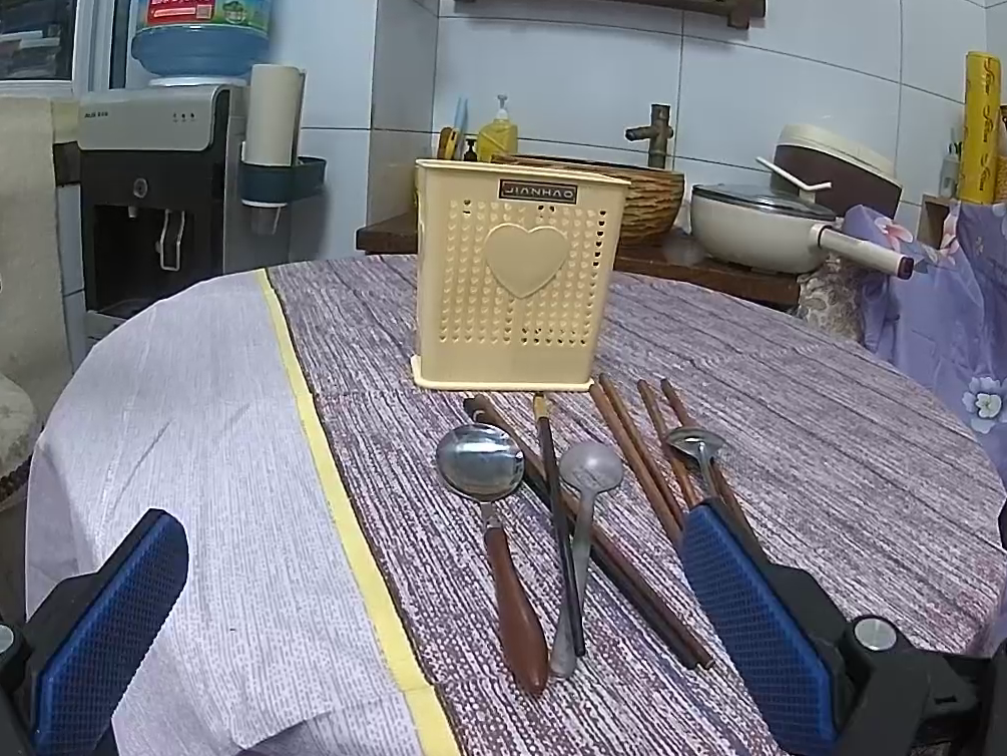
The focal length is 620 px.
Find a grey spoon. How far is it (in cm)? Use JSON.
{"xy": [581, 530], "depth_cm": 26.6}
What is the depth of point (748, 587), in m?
0.081
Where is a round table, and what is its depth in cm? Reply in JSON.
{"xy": [191, 462], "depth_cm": 30.8}
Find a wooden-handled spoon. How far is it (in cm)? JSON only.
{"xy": [490, 512], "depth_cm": 28.5}
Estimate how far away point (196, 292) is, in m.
0.606
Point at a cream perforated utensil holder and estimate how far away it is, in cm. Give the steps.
Pixel: (515, 277)
Endpoints: (517, 389), (522, 165)
Size in the image = √((522 - 517)² + (389 - 165)²) = 224 px
Actual size ≈ 15.6 cm
Depth = focal length × actual size / size in the image = 620 × 15.6 / 224 = 43.2 cm
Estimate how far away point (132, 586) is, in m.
0.083
